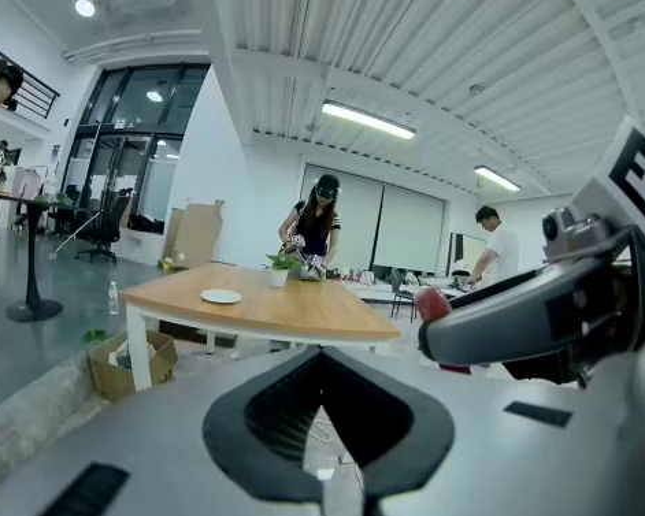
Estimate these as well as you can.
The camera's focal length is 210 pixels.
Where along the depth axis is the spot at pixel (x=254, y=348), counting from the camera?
1.826 m.
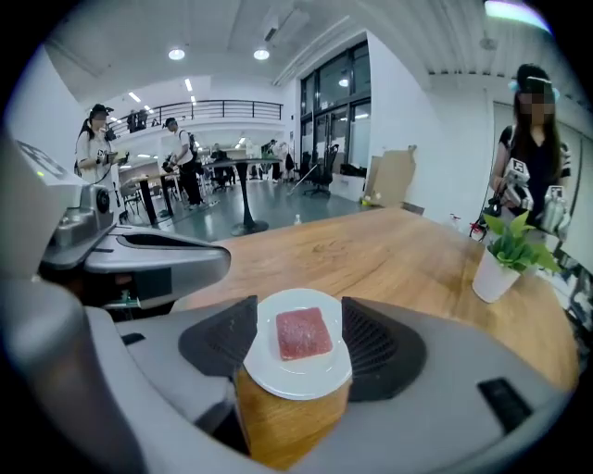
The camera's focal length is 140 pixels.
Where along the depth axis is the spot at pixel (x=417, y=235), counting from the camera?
0.428 m.
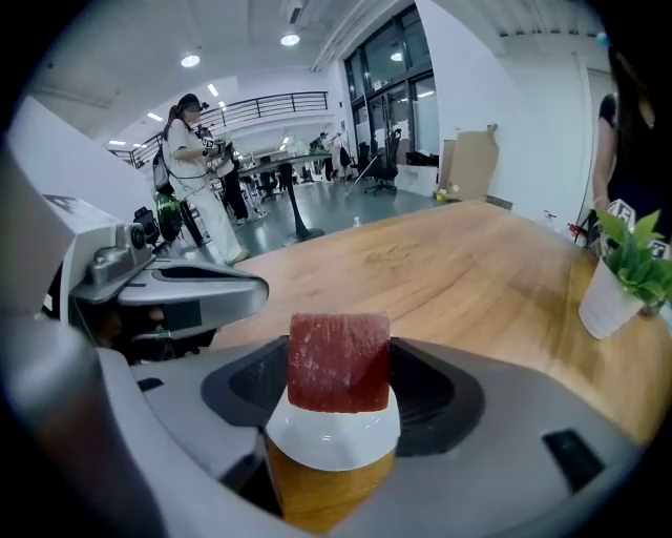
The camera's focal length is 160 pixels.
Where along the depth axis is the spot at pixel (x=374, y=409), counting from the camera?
0.070 m.
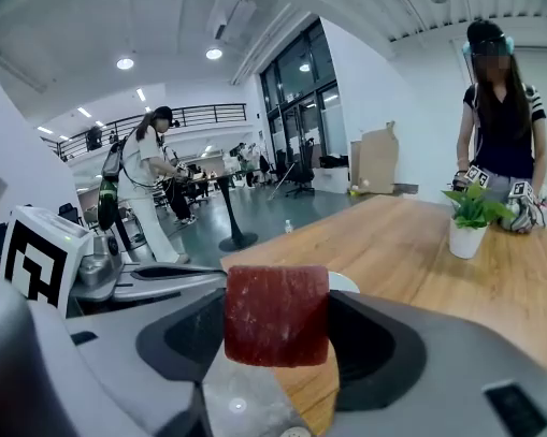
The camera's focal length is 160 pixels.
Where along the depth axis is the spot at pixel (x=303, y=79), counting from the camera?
3.632 m.
